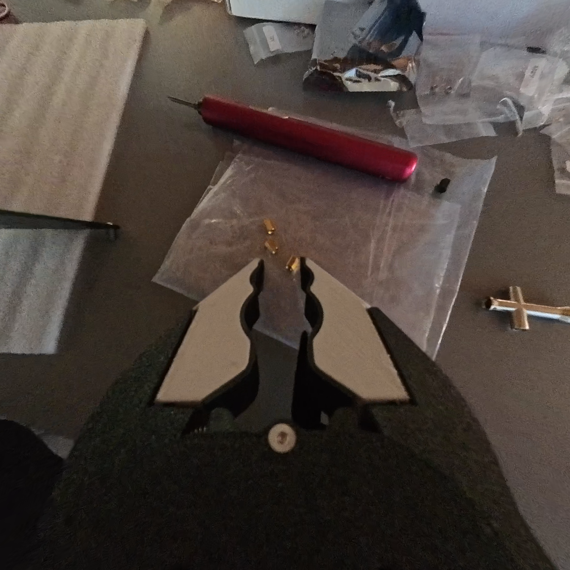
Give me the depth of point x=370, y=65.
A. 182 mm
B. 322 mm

A

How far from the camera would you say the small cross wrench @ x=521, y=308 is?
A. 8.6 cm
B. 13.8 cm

B

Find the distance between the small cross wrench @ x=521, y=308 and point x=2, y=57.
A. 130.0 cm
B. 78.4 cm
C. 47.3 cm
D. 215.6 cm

C

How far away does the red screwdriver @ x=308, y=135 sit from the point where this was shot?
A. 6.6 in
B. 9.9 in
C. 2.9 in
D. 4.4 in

A

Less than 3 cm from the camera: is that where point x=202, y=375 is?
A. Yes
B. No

B

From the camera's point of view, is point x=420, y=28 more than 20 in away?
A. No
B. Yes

A

